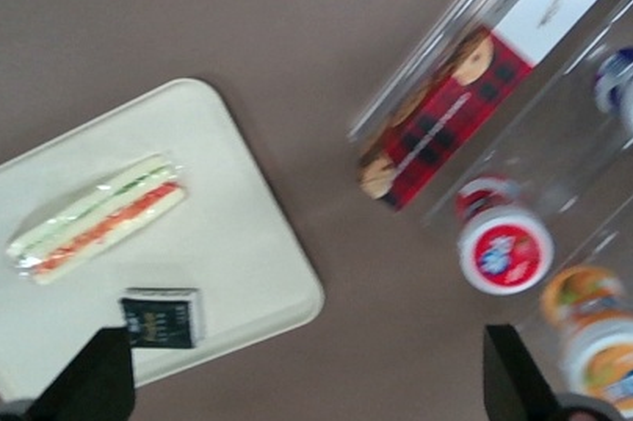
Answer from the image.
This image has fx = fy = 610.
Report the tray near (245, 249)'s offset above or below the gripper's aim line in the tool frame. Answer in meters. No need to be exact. 0.12 meters down.
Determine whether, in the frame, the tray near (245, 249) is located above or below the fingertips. Above.
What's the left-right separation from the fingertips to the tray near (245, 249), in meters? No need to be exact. 0.10 meters left.
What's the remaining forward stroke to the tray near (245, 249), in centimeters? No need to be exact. 42 centimeters.
